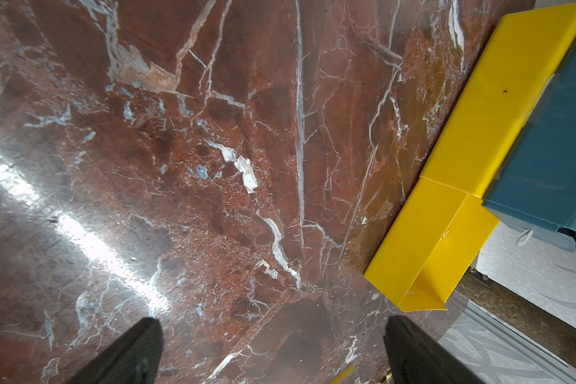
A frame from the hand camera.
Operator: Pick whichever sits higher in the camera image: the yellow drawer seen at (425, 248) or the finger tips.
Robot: the yellow drawer seen at (425, 248)
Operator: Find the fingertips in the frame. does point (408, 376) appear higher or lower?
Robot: lower
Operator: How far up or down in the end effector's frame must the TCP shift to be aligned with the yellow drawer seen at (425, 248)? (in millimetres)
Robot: 101 down
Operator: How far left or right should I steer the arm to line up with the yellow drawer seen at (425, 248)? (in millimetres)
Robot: 193 to the right
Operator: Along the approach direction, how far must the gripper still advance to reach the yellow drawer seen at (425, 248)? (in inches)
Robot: 6.8
